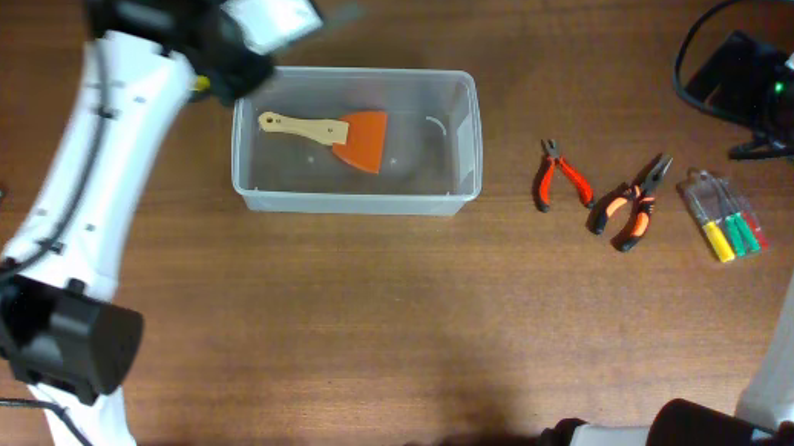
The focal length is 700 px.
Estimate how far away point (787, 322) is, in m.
0.430
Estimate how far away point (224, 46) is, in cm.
61.2
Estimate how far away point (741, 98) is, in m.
0.596
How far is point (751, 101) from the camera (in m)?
0.594
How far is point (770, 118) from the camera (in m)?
0.558
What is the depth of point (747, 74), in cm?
59.2
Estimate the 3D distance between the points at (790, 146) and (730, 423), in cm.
29.6
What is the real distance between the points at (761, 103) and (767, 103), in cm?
1.3
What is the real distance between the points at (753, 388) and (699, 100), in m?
0.291
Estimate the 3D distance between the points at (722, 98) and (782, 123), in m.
0.068
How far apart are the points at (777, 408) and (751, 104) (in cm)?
29.7
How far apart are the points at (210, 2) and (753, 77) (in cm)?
45.7
